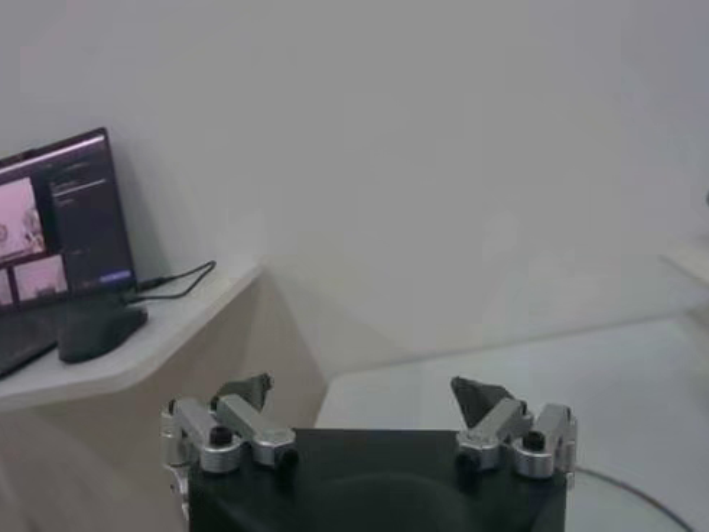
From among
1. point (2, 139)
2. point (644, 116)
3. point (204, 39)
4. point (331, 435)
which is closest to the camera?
point (331, 435)

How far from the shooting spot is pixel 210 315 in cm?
54.9

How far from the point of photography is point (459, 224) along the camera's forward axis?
2.200ft

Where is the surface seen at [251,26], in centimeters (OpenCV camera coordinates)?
(-13.9, -32.3, 64.0)

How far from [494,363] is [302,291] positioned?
0.981ft

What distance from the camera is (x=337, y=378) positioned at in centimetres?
75.6

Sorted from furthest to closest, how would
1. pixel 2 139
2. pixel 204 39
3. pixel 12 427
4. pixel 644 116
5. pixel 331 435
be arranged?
pixel 12 427 → pixel 2 139 → pixel 204 39 → pixel 644 116 → pixel 331 435

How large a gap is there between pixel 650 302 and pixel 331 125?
1.661 ft

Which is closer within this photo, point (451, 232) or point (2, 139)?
point (451, 232)

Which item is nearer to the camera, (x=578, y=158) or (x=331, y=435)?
(x=331, y=435)

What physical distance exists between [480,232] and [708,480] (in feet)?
1.227

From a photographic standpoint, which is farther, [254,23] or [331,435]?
[254,23]

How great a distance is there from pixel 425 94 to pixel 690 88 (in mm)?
324

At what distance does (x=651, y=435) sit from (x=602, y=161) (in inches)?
13.56

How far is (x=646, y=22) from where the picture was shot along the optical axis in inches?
22.69

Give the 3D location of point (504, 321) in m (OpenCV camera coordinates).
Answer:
(0.219, 0.081, 0.696)

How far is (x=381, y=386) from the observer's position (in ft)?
2.250

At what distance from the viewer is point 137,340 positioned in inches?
19.04

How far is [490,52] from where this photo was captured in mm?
608

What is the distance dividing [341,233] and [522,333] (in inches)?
11.85

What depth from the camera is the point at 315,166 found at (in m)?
0.678

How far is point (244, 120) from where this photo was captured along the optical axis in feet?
2.213

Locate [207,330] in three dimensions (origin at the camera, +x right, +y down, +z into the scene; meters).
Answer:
(-0.243, 0.106, 0.777)
